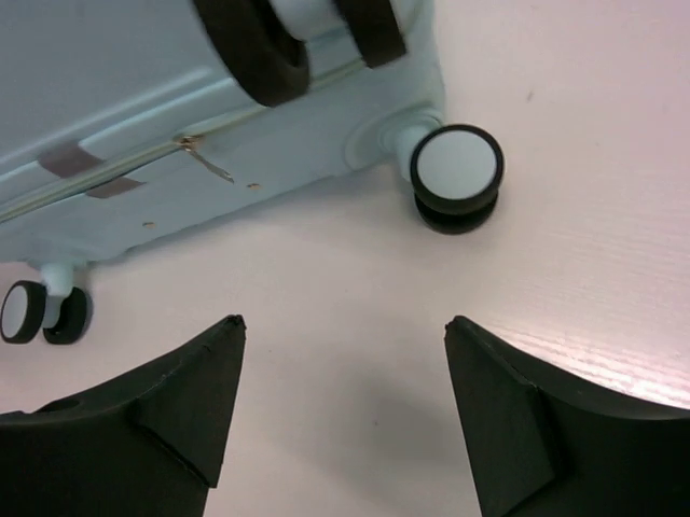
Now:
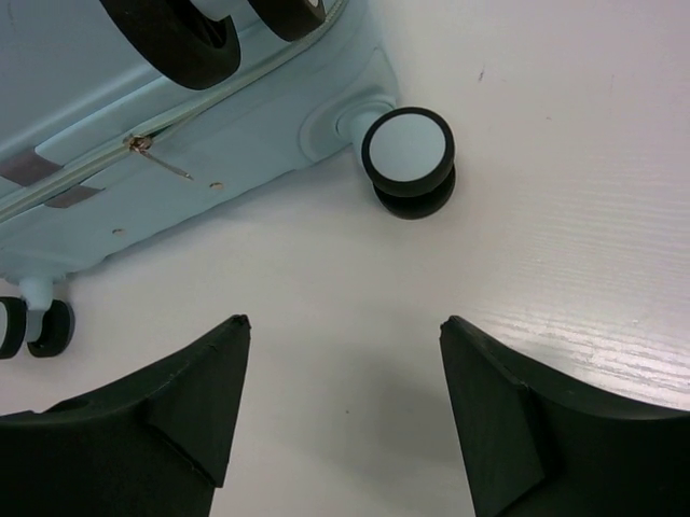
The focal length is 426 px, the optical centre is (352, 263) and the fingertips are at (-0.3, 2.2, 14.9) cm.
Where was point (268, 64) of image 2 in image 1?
[334, 75]
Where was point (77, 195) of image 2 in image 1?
[119, 186]
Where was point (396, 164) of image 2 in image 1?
[443, 180]
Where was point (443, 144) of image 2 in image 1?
[494, 165]
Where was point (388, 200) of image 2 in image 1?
[429, 215]
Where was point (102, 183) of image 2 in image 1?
[145, 177]
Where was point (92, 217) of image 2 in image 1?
[126, 209]
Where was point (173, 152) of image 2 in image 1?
[218, 152]
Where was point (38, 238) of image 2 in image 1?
[70, 226]
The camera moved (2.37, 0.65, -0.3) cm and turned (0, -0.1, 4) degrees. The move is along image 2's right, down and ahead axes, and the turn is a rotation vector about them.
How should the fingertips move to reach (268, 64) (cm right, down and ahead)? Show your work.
In image 1: (334, 75)
Lens distortion: small
Corrected for the turn = (334, 75) rotated by (0, 0.1, -4) degrees = (322, 77)
Disparity in x = 322 - 268 = 54 px
Pixels from centre = 322 - 352 = -30 px
Depth = (focal length × move right - pixels from centre × move ahead) / disparity = (426 × 2.37 - (-30) × (-0.3)) / 54 = (1009.62 - 9) / 54 = 1000.62 / 54 = 18.5 cm
Right of the camera ≈ -3.7 cm
Down from the camera ≈ -8.8 cm
Offset = (right, down, depth) - fingertips = (-3.7, -8.8, 18.5) - (-0.3, 2.2, 14.9) = (-3.4, -11.0, 3.6) cm
Between the fingers? no
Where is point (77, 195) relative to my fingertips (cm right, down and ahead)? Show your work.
In image 1: (119, 186)
Lens distortion: small
Corrected for the turn = (119, 186) rotated by (0, 0.1, -4) degrees = (115, 202)
Disparity in x = 115 - 77 = 38 px
Pixels from centre = 115 - 352 = -237 px
Depth = (focal length × move right - pixels from centre × move ahead) / disparity = (426 × 2.37 - (-237) × (-0.3)) / 38 = (1009.62 - 71.1) / 38 = 938.52 / 38 = 24.7 cm
Right of the camera ≈ -16.2 cm
Down from the camera ≈ -4.0 cm
Offset = (right, down, depth) - fingertips = (-16.2, -4.0, 24.7) - (-0.3, 2.2, 14.9) = (-15.9, -6.2, 9.8) cm
Between the fingers? no
